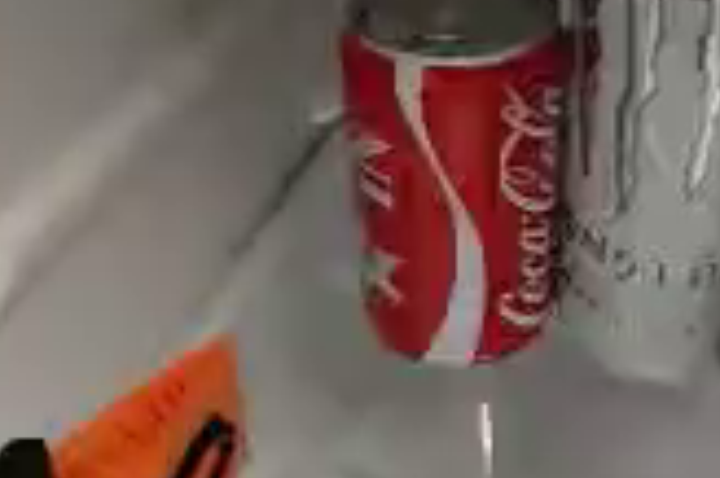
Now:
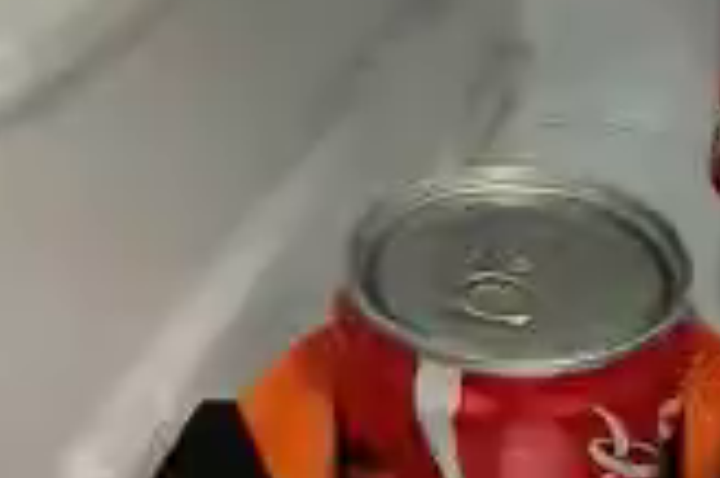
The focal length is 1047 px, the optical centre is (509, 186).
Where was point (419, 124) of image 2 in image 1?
[288, 57]
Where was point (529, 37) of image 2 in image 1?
out of view
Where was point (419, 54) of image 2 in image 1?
out of view
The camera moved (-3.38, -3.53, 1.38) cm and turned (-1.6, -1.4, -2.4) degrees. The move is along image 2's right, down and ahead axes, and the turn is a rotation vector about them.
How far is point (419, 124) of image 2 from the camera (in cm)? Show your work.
Same point in image 1: (288, 57)
Lens distortion: small
Corrected for the turn = (288, 57) rotated by (1.6, 1.4, 2.4) degrees = (320, 19)
Parallax in y = 19 − 124 = -105 px
Pixels from centre = 19 − 186 = -167 px
Depth = (focal length × move down − pixels from centre × move ahead) ÷ parallax = (1047 × (-3.53) − (-167) × 1.38) ÷ (-105) = (-3695.91 − (-230.46)) ÷ (-105) = -3465.45 ÷ (-105) = 33.0 cm
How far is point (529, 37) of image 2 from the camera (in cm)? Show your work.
Same point in image 1: out of view, so can't triangulate
Depth ≈ 41.9 cm
